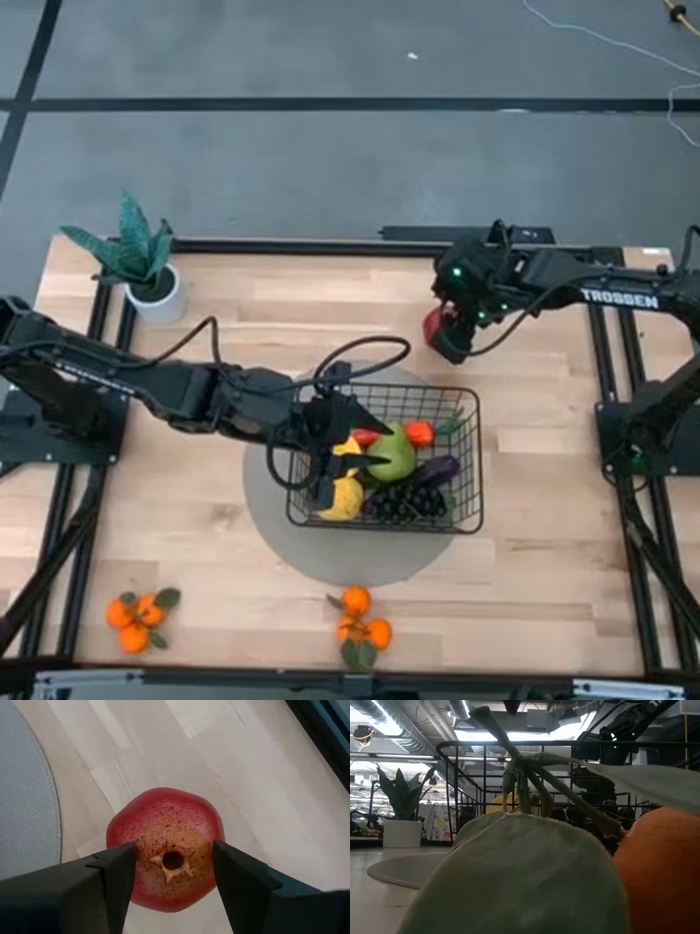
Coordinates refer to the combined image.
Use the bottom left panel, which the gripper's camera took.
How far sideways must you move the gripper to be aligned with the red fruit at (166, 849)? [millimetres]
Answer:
left 5
